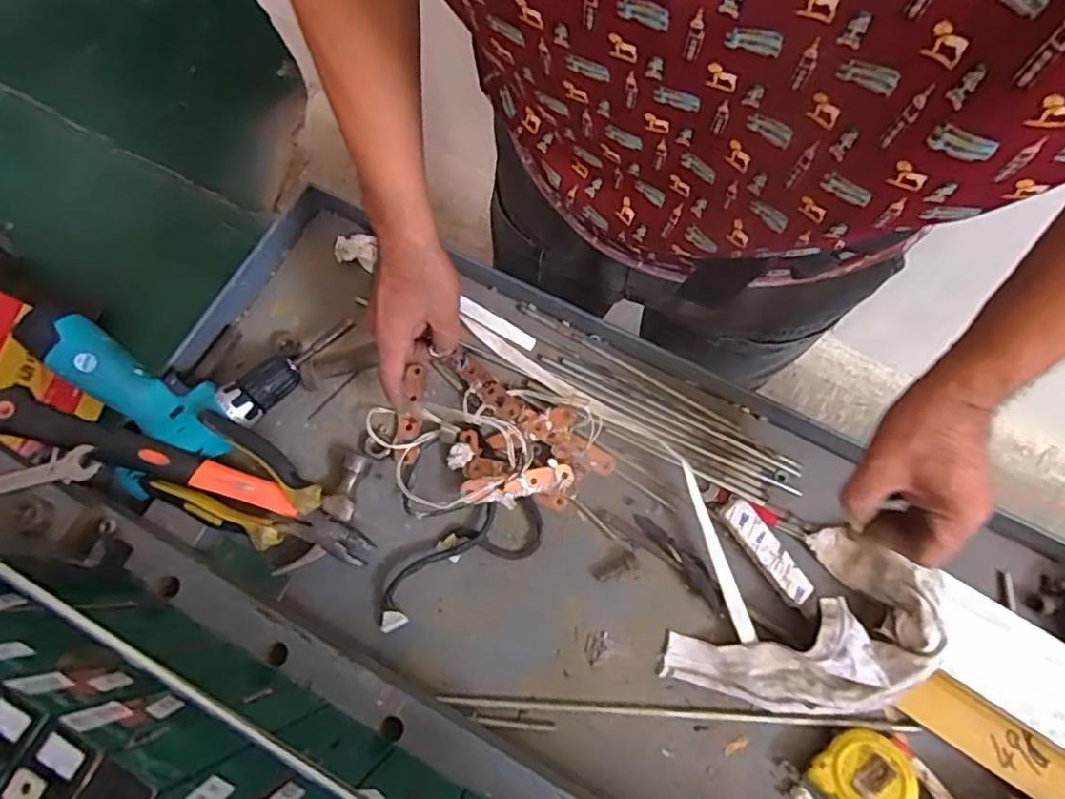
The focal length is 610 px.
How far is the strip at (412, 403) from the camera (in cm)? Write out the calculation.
Opposite edges: (418, 363), (406, 442)
Physical size: about 8.2 cm
Size in pixels = sqrt((418 - 406)^2 + (442 - 363)^2) = 80 px
Distance = focal length * physical size / size in pixels = 610 * 8.2 / 80 = 62.5 cm
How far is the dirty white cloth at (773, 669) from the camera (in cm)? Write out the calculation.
Opposite edges: (666, 636), (946, 634)
Physical size: about 24.1 cm
Size in pixels = sqrt((946 - 666)^2 + (636 - 634)^2) = 280 px
Distance = focal length * physical size / size in pixels = 610 * 24.1 / 280 = 52.5 cm
